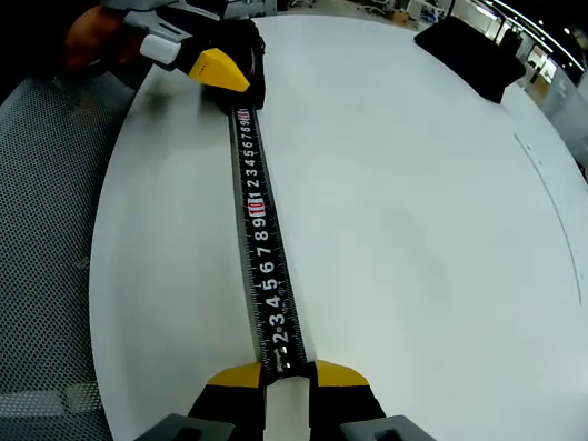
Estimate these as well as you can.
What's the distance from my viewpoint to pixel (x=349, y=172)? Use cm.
About 17.4 cm
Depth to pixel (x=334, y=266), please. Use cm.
About 14.4 cm
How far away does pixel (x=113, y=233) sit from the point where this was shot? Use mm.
About 147 mm
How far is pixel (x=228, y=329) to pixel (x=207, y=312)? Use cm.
About 1.7 cm
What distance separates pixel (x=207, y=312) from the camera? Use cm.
About 12.8 cm
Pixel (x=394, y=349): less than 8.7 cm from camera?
No
